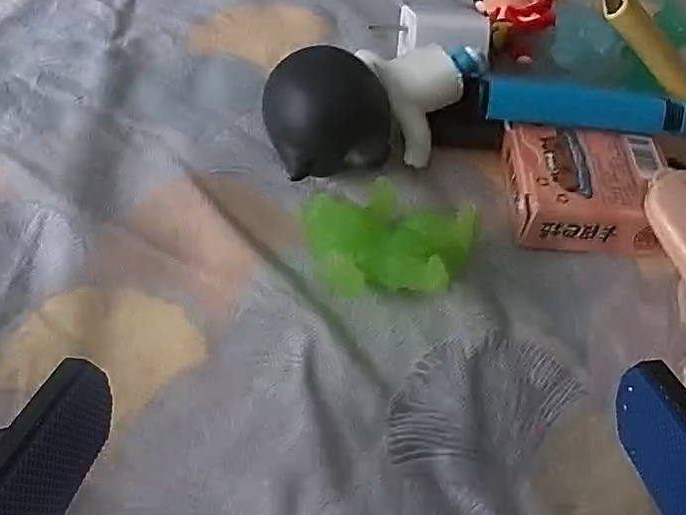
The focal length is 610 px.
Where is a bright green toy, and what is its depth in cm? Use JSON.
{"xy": [367, 248], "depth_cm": 15.7}
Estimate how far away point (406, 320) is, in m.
0.16
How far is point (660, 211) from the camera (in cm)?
16.2
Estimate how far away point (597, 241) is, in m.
0.18
